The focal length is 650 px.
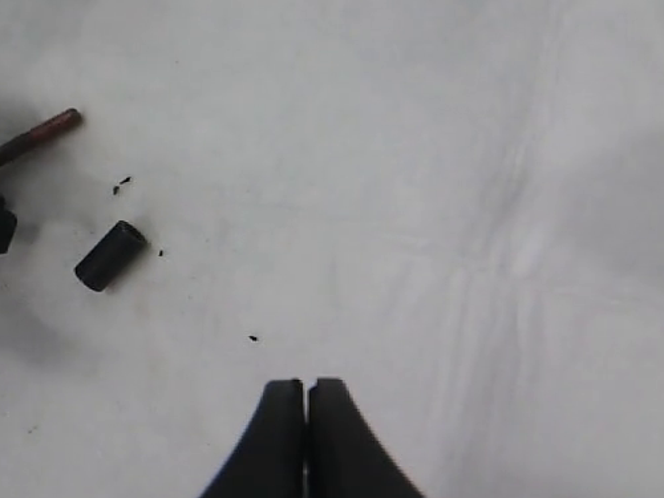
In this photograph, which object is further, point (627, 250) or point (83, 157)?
point (83, 157)

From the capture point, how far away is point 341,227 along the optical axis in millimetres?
309

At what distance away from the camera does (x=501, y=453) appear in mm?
300

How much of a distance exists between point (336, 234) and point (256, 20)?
0.112 meters

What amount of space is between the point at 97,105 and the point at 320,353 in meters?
0.169

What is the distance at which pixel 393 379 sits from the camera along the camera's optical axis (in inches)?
12.06

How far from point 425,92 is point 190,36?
120mm

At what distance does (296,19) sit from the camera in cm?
31.1

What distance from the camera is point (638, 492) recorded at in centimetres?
29.2

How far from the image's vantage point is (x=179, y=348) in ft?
1.057

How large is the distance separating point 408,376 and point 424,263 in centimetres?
5.3

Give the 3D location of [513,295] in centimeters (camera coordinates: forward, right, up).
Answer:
(29.8, 8.1, -2.1)

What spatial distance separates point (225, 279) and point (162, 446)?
8.8 cm

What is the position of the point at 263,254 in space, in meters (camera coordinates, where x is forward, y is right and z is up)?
(0.315, -0.033, -0.003)

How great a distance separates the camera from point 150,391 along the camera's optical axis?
32.4cm

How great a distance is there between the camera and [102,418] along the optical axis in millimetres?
328

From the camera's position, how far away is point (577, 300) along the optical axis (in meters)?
0.295

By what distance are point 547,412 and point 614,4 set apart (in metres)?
0.182

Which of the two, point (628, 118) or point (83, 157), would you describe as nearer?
point (628, 118)

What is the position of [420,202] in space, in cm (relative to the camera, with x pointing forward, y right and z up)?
(30.4, 4.1, 2.2)
